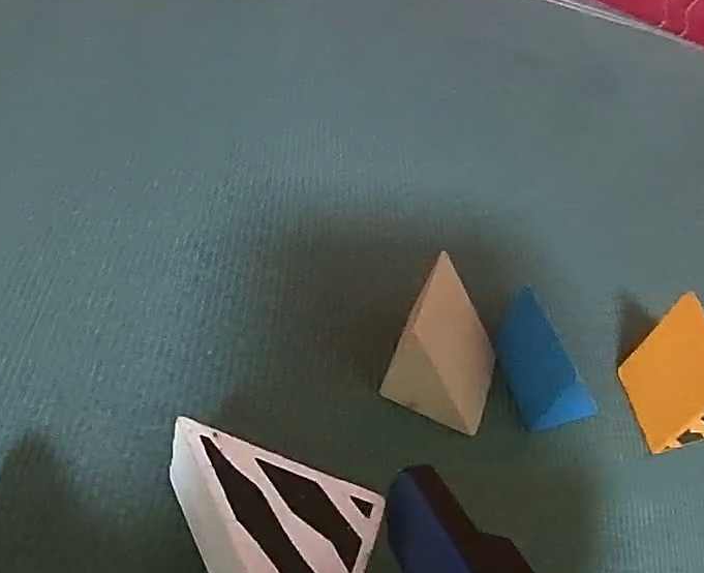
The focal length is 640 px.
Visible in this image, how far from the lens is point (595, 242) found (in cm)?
23.5

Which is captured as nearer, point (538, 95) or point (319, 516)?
point (319, 516)

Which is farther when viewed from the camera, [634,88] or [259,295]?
[634,88]

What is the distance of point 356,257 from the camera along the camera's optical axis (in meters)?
0.194

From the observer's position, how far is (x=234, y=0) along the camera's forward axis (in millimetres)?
295

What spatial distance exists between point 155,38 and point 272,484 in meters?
0.217

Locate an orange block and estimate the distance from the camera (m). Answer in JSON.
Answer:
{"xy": [678, 375], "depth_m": 0.163}

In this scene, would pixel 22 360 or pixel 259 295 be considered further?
pixel 259 295

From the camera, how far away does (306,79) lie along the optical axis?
25.7cm

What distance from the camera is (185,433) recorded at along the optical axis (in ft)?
0.357

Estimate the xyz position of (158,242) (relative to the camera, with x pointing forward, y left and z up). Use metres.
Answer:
(0.177, 0.055, 0.013)

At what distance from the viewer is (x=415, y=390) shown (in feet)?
0.511

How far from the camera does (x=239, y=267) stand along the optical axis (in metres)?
0.179

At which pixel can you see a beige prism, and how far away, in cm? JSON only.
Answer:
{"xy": [440, 350], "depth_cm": 15.1}

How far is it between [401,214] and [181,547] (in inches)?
5.13

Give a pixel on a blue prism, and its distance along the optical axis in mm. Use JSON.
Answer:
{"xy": [544, 365], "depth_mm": 160}

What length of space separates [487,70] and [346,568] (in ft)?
0.868

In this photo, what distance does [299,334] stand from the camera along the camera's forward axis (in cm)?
16.9

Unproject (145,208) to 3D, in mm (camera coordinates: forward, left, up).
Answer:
(185, 62, 24)

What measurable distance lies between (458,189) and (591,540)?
13.0 centimetres
